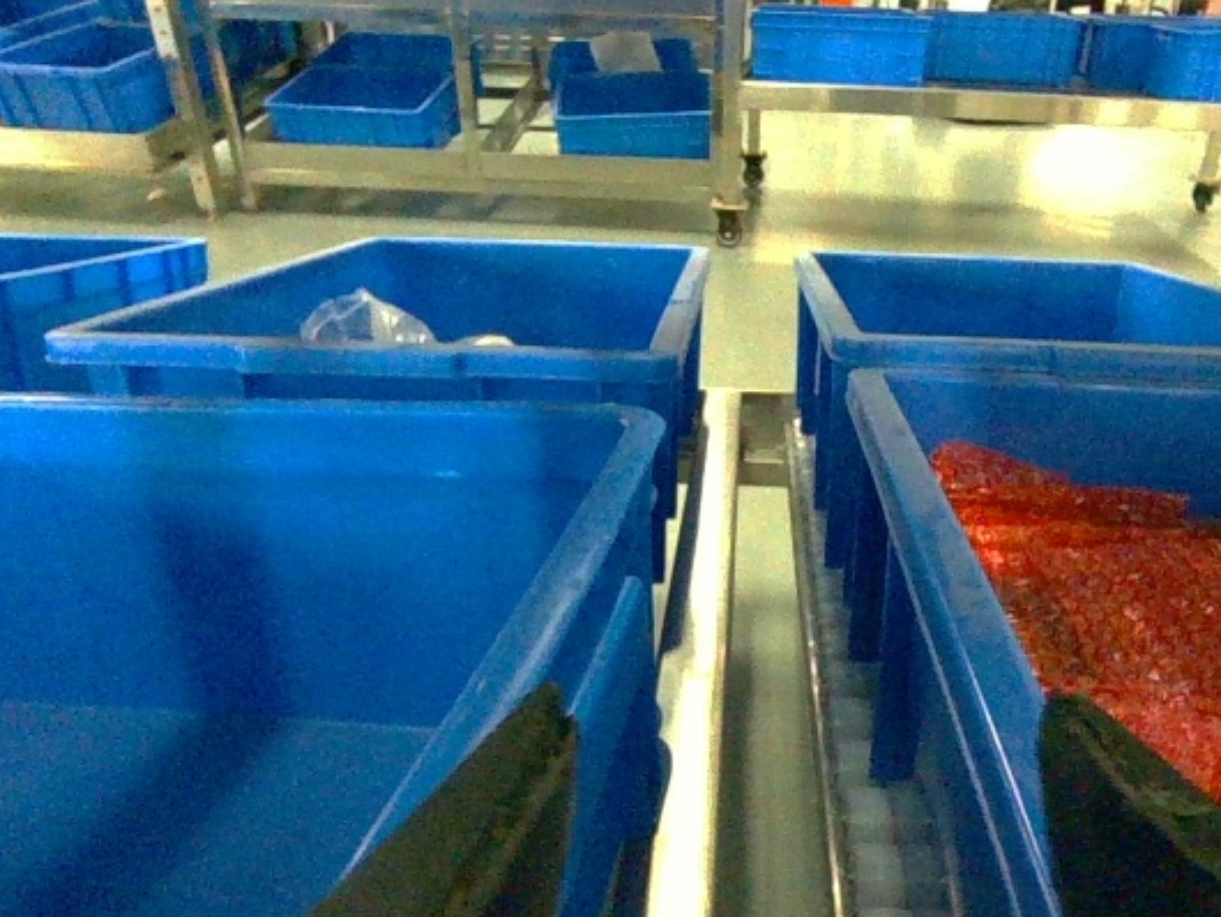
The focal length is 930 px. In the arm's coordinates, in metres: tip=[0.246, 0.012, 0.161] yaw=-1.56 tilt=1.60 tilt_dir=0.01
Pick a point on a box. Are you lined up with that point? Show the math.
Box: at (270, 556)
Where the gripper would land if lowered vertically: below the image
Offset right in the image ≈ -0.213 m
Offset up in the image ≈ 0.264 m
Image right, in the arm's axes = (cos(yaw), sin(yaw)) = (cos(-1.56), sin(-1.56)) = (0.011, -1.000)
Image up, in the arm's axes = (-sin(yaw), cos(yaw)) = (1.000, 0.011)
Move = offset right × image right + offset up × image up = -0.213 × (0.011, -1.000) + 0.264 × (1.000, 0.011) = (0.262, 0.216) m
Goal = tip + move = (0.246, 0.012) + (0.262, 0.216) = (0.508, 0.228) m
Length of the move = √(0.262² + 0.216²) = 0.340 m
Lined up (within 0.02 m)? 0.340 ≥ 0.02, so no
